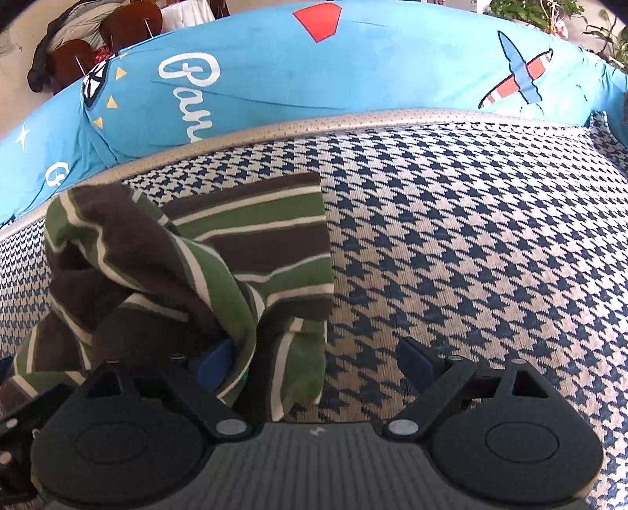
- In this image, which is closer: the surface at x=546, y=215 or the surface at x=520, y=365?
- It looks like the surface at x=520, y=365 is nearer.
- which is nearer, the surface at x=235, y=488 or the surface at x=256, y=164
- The surface at x=235, y=488, it seems.
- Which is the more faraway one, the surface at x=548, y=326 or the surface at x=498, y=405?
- The surface at x=548, y=326 is further.
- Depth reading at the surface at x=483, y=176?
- That's 249 millimeters.
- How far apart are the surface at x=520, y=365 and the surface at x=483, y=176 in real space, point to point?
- I get 238 millimeters.
